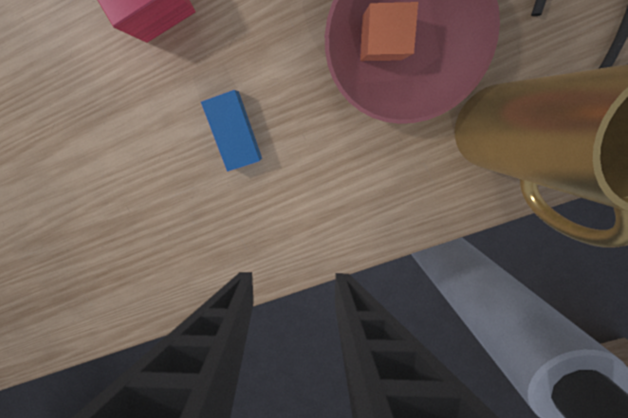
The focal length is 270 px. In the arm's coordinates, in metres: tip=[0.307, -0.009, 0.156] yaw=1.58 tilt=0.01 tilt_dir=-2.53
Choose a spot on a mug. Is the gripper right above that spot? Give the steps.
Mug: pixel (556, 142)
Spot straight below the gripper: (298, 182)
Offset right in the picture ≈ 0.130 m
Offset up in the picture ≈ 0.044 m
Picture right, in the arm's axes = (cos(yaw), sin(yaw)) = (cos(1.58), sin(1.58)) = (-0.009, 1.000)
Picture up, in the arm's axes = (-sin(yaw), cos(yaw)) = (-1.000, -0.009)
Move = offset right × picture right + offset up × picture up = 0.130 × (-0.009, 1.000) + 0.044 × (-1.000, -0.009) = (-0.045, 0.130) m
New position = tip + move = (0.307, -0.009) + (-0.045, 0.130) = (0.262, 0.121) m
Length of the move = √((-0.045)² + 0.130²) = 0.138 m
Lined up (within 0.02 m)? 0.138 ≥ 0.02, so no
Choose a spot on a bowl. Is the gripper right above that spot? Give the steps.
Bowl: pixel (440, 30)
Spot straight below the gripper: (298, 182)
Offset right in the picture ≈ 0.109 m
Offset up in the picture ≈ 0.120 m
Picture right, in the arm's axes = (cos(yaw), sin(yaw)) = (cos(1.58), sin(1.58)) = (-0.009, 1.000)
Picture up, in the arm's axes = (-sin(yaw), cos(yaw)) = (-1.000, -0.009)
Move = offset right × picture right + offset up × picture up = 0.109 × (-0.009, 1.000) + 0.120 × (-1.000, -0.009) = (-0.121, 0.108) m
New position = tip + move = (0.307, -0.009) + (-0.121, 0.108) = (0.186, 0.099) m
Length of the move = √((-0.121)² + 0.108²) = 0.162 m
Lined up (within 0.02 m)? 0.162 ≥ 0.02, so no
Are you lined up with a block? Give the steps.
Block: pixel (231, 130)
Spot straight below the gripper: (298, 182)
Offset right in the picture ≈ -0.054 m
Offset up in the picture ≈ 0.047 m
Picture right, in the arm's axes = (cos(yaw), sin(yaw)) = (cos(1.58), sin(1.58)) = (-0.009, 1.000)
Picture up, in the arm's axes = (-sin(yaw), cos(yaw)) = (-1.000, -0.009)
Move = offset right × picture right + offset up × picture up = -0.054 × (-0.009, 1.000) + 0.047 × (-1.000, -0.009) = (-0.047, -0.054) m
New position = tip + move = (0.307, -0.009) + (-0.047, -0.054) = (0.260, -0.063) m
Length of the move = √((-0.047)² + (-0.054)²) = 0.072 m
Lined up (within 0.02 m)? 0.072 ≥ 0.02, so no
